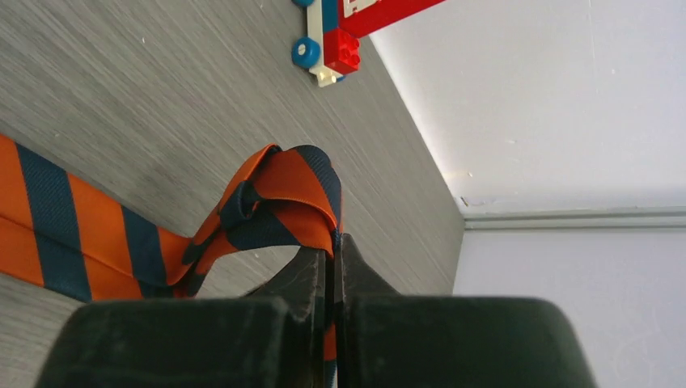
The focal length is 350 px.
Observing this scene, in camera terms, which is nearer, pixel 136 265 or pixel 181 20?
pixel 136 265

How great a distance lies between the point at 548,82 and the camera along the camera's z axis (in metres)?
0.453

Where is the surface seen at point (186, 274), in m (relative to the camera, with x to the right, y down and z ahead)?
(-0.099, 0.049, 0.226)

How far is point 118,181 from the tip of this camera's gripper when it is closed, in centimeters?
14.9

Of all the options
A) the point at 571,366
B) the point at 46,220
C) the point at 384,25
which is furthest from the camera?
the point at 384,25

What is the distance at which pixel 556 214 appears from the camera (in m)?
0.631

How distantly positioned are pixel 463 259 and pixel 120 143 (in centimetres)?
63.5

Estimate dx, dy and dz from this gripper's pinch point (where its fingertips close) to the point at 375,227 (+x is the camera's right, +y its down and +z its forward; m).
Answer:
(0.049, 0.019, 0.290)

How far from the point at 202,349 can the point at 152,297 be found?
214 mm

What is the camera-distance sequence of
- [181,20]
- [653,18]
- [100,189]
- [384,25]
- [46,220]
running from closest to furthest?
[46,220] → [100,189] → [181,20] → [384,25] → [653,18]

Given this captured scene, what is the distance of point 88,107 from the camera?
0.663 ft

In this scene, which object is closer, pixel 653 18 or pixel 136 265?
pixel 136 265

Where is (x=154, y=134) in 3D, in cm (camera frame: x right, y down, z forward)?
(-12.3, -4.3, 23.1)

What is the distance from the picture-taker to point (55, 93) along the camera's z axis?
0.624 ft

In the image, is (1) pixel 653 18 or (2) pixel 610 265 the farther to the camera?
(2) pixel 610 265

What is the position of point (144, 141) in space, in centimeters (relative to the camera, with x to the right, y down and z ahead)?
(-12.6, -3.7, 22.6)

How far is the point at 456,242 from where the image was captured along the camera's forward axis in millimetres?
667

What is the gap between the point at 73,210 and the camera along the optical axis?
189mm

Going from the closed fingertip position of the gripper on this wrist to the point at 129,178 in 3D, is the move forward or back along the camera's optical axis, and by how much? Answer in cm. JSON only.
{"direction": "forward", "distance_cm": 6.8}

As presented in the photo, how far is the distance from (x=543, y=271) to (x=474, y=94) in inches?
13.13

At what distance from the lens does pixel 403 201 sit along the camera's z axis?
19.81 inches

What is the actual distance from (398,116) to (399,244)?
18.4 centimetres

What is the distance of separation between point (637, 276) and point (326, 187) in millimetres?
606

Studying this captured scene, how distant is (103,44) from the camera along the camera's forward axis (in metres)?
0.211

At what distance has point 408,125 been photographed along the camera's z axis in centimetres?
53.7

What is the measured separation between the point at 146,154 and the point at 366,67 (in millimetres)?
310

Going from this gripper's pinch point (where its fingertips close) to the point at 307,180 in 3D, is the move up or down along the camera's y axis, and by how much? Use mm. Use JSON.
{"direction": "up", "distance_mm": 25}
